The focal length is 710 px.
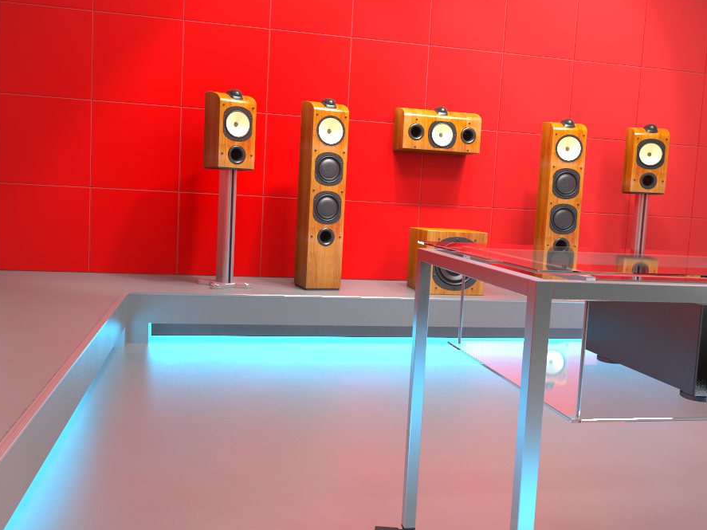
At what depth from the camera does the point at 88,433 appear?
86.9 inches

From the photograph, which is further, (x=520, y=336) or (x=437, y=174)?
(x=437, y=174)

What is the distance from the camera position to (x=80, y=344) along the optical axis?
230 centimetres

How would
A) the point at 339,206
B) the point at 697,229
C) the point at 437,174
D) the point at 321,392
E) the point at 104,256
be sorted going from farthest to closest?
the point at 697,229
the point at 437,174
the point at 104,256
the point at 339,206
the point at 321,392

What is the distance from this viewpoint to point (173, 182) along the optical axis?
422 cm

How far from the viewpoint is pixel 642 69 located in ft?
15.6

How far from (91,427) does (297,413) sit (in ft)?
2.24

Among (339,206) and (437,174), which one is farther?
(437,174)

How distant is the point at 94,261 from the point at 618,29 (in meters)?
3.68

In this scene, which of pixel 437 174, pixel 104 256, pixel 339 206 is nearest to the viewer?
pixel 339 206

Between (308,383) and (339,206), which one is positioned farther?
(339,206)

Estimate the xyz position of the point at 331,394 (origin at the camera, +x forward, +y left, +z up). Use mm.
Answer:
(2775, 87, -506)

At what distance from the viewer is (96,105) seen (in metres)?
4.09

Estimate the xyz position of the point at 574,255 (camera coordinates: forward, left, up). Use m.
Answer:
(1.27, -0.40, 0.02)

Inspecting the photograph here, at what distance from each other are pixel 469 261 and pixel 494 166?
11.6ft

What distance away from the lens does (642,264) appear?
1.14 m

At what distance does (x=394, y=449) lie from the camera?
220 cm

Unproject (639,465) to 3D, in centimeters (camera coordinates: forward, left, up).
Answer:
(216, -88, -62)

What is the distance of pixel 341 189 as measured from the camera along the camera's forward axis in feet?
12.8

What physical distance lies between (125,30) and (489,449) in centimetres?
319

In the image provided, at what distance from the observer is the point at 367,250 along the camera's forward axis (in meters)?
4.51

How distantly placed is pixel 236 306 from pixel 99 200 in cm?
121

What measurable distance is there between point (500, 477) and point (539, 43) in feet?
11.1
